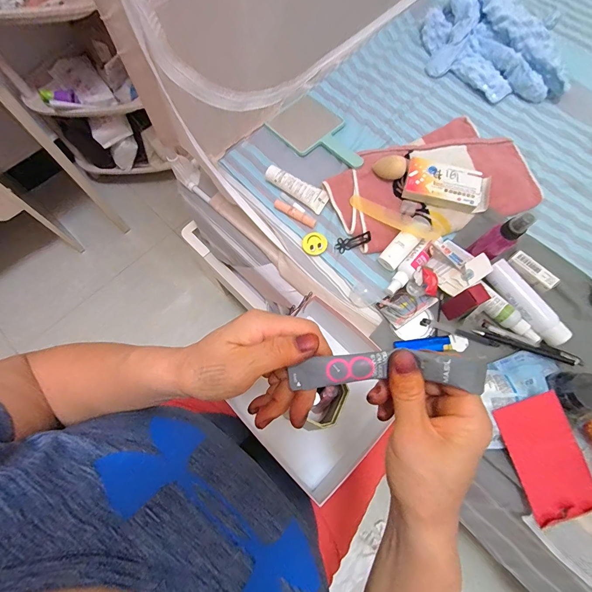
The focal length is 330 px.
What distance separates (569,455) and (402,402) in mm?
387

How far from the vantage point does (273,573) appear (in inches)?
9.08

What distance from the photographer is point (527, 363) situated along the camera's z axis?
0.482 m

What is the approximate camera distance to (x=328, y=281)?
1.831ft

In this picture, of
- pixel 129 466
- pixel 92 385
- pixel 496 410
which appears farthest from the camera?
pixel 496 410

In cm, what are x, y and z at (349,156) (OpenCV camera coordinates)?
(10.3, -26.9, 63.0)

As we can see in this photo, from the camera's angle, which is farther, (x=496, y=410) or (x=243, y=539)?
(x=496, y=410)

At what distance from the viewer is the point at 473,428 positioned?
21.4 centimetres

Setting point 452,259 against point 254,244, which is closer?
point 452,259

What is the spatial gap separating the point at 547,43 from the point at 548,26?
1.63 inches

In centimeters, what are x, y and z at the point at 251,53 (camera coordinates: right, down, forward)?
(-7.7, -42.3, 57.2)

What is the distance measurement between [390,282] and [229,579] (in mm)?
436

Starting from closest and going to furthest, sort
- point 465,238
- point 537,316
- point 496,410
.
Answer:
1. point 496,410
2. point 537,316
3. point 465,238

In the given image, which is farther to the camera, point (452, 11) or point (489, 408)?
point (452, 11)

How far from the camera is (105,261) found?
3.732 feet

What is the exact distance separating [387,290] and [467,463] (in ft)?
1.129

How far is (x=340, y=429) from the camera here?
0.496m

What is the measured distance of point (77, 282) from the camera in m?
1.112

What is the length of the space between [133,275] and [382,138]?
91.2 cm

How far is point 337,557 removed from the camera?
45.9 centimetres

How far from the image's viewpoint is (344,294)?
546 millimetres

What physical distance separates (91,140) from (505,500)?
139.1 centimetres

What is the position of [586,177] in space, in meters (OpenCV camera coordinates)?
(0.535, -0.218, 0.606)
